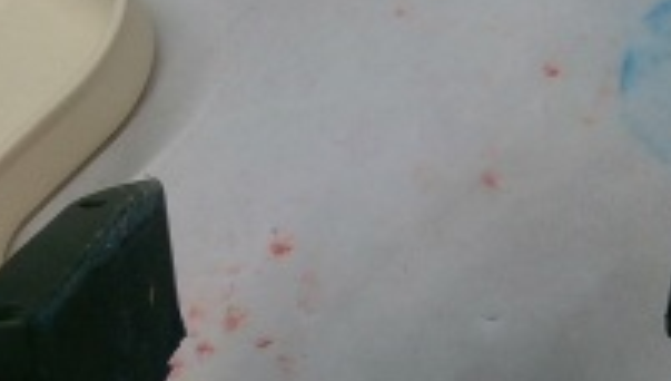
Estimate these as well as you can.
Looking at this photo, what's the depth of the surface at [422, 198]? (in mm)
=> 150 millimetres
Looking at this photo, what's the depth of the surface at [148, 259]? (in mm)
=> 101 millimetres
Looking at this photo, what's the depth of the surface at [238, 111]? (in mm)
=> 179 millimetres
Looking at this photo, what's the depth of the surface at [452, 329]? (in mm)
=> 133 millimetres
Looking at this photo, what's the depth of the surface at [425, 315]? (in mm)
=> 137 millimetres
